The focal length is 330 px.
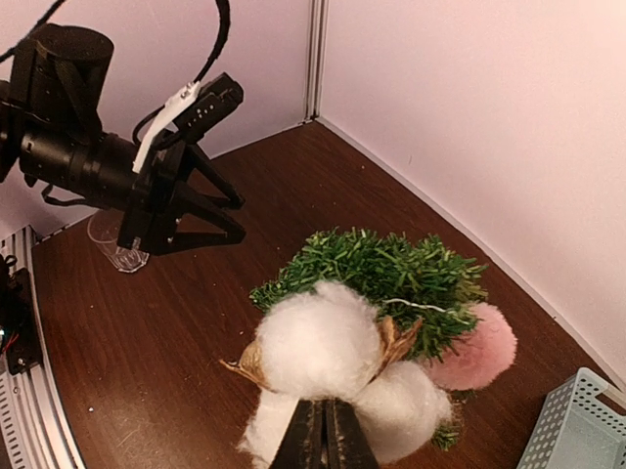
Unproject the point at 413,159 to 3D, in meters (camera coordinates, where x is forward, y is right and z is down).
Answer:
(0.642, 0.193, -0.146)

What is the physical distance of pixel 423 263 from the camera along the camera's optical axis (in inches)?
6.94

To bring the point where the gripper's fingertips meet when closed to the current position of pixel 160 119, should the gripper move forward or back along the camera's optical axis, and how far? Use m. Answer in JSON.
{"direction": "forward", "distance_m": 0.115}

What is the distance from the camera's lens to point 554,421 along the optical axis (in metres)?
0.30

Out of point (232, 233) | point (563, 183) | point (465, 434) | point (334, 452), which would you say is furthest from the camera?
point (563, 183)

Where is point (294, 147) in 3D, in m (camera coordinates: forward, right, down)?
(0.703, -0.049, -0.185)

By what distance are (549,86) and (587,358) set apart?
45.0 cm

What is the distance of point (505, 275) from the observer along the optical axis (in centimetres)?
51.7

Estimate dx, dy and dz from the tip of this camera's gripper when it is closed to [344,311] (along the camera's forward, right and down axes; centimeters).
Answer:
(0.1, 0.6, -3.2)

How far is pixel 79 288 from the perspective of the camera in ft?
1.44

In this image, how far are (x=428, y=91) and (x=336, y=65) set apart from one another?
0.826 feet

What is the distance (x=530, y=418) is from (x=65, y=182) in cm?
60.7

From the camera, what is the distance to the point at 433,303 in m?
0.16

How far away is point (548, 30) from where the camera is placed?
12.45 inches

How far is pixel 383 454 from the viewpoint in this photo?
0.08 metres

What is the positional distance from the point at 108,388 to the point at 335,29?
2.556 feet

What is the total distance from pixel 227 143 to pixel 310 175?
233 millimetres

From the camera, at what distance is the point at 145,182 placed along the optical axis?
0.21 metres

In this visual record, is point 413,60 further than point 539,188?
Yes

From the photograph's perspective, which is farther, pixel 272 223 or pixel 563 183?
pixel 272 223

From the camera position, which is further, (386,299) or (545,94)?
(545,94)

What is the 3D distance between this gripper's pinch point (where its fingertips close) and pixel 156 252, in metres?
0.20

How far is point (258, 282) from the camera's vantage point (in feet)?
1.58

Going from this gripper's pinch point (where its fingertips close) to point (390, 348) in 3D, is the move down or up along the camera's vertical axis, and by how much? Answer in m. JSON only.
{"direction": "up", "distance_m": 0.021}

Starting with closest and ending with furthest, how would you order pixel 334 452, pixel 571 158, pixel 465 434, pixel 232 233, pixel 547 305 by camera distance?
pixel 334 452 → pixel 232 233 → pixel 465 434 → pixel 571 158 → pixel 547 305

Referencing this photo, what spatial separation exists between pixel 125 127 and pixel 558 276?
0.83 m

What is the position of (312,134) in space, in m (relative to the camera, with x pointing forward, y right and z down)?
(0.742, -0.012, -0.225)
